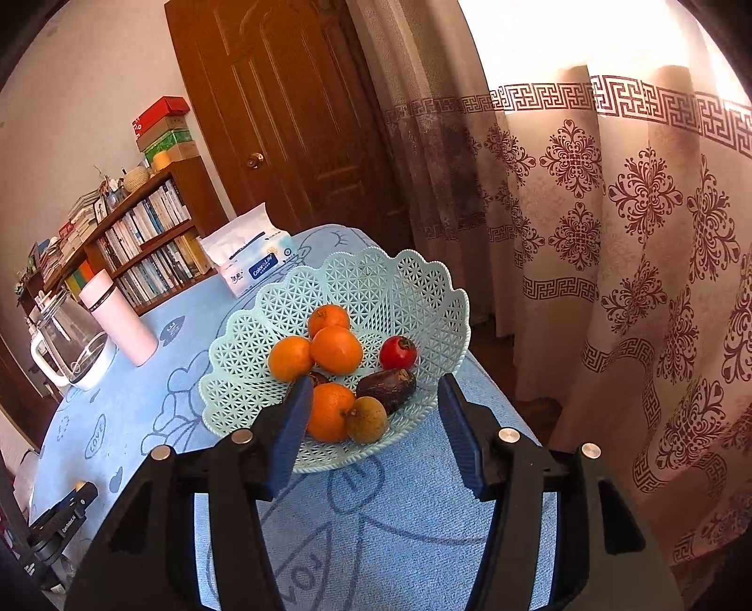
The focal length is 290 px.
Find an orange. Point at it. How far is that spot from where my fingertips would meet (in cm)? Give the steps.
Where the fingertips would meet: pixel (375, 387), depth ~ 12.9 cm
Orange: pixel (335, 348), depth ~ 21.8 cm
Forward = object depth - fingertip depth = 21.8 - 12.9 = 8.9 cm
Right of the fingertips ~ -3.0 cm
Down from the fingertips ~ -0.5 cm
Straight-line distance = sqrt(forward**2 + right**2 + down**2) = sqrt(8.9**2 + (-3.0)**2 + (-0.5)**2) = 9.4 cm
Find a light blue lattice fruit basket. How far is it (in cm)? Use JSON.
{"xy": [400, 295], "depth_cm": 26.3}
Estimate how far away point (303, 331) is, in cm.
28.4
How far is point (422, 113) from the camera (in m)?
0.665
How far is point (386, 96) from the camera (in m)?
0.751
